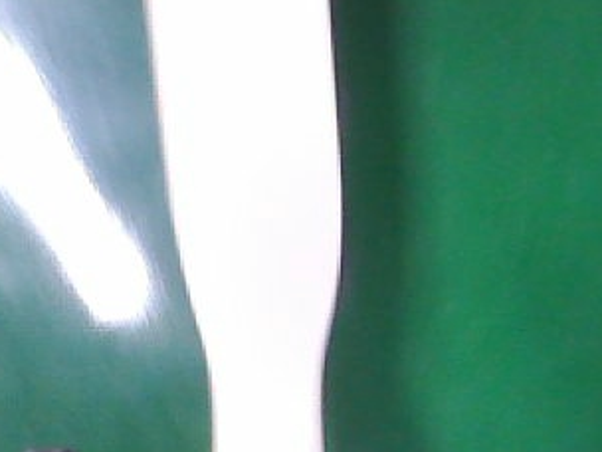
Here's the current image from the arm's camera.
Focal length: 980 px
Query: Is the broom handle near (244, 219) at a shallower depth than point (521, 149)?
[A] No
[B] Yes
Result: B
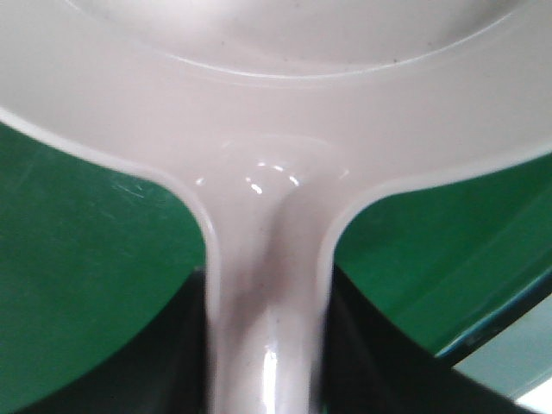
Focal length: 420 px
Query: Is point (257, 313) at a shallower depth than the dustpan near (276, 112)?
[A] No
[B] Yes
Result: B
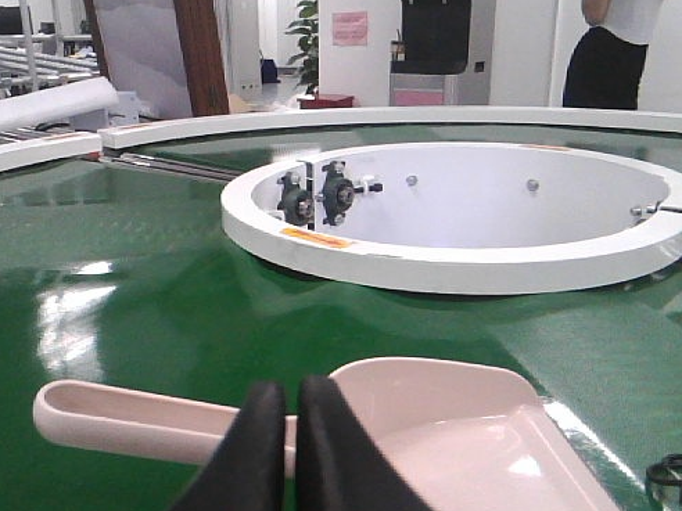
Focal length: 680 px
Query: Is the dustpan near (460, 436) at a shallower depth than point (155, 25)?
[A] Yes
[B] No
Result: A
